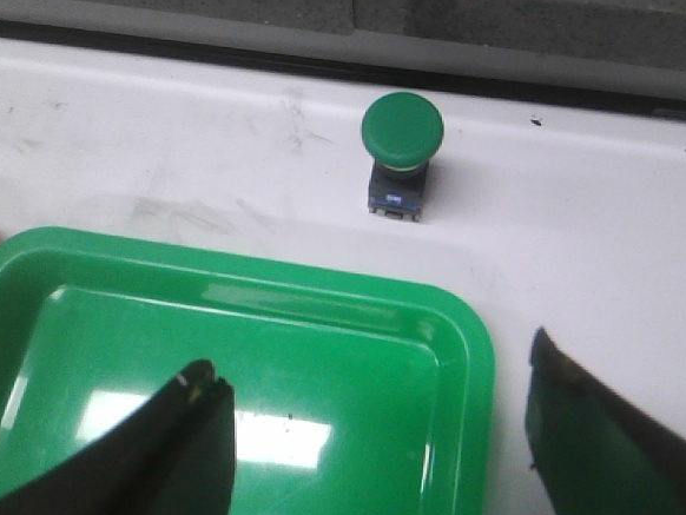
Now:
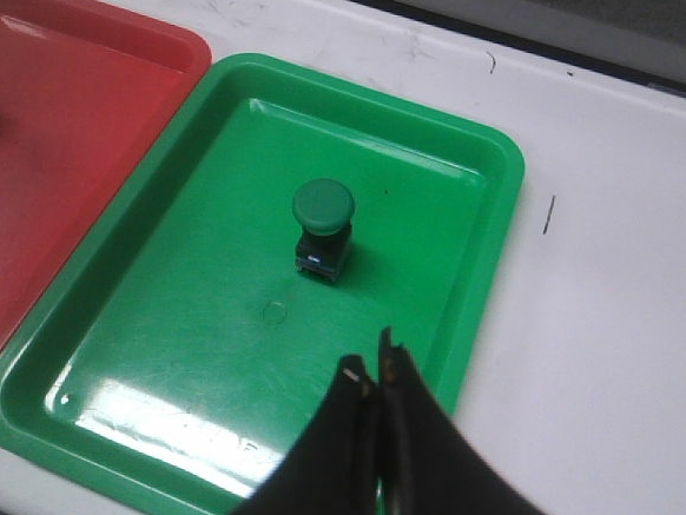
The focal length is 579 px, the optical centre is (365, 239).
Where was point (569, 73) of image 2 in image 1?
[535, 121]
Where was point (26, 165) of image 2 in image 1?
out of view
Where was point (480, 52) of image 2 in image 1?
hidden
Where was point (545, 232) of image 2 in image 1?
hidden
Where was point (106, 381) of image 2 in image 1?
out of view
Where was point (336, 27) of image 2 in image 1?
[176, 117]
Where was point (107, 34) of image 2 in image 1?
out of view
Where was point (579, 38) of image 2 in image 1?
[541, 70]
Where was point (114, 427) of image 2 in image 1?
out of view
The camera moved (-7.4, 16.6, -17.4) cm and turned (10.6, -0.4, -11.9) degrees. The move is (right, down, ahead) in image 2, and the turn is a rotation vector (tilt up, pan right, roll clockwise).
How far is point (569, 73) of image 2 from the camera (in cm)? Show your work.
Match in image 1: (535, 121)
Lens distortion: small
Corrected for the turn = (535, 121) rotated by (-10.6, 0.4, 11.9) degrees = (546, 266)
Disparity in y = 266 - 73 = 193 px
Pixels from centre = 266 - 239 = 27 px
Depth = (focal length * move down - pixels from centre * move ahead) / disparity = (579 * 16.6 - 27 * (-17.4)) / 193 = (9611.4 - (-469.8)) / 193 = 10081.2 / 193 = 52.2 cm
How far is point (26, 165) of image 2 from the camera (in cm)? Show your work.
Match in image 1: out of view, so can't triangulate
Estimated depth ~ 43.8 cm
